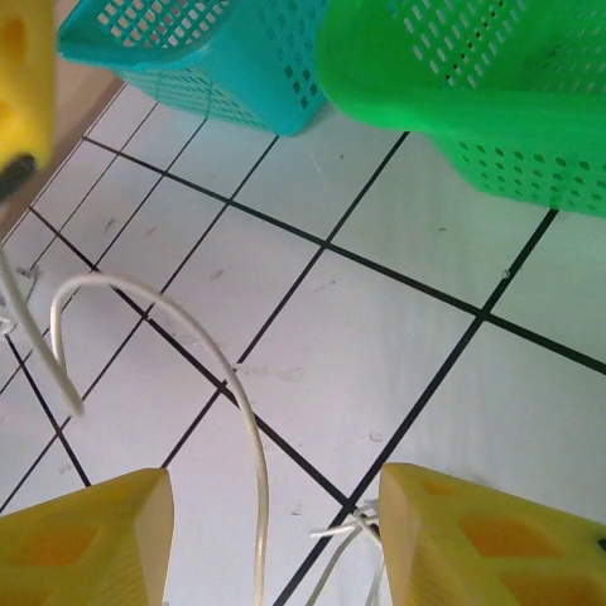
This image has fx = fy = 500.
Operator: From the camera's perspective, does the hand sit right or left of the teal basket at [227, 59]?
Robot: right
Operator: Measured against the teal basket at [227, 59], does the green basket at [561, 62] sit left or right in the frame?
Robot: right
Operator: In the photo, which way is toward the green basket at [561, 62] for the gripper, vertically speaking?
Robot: up
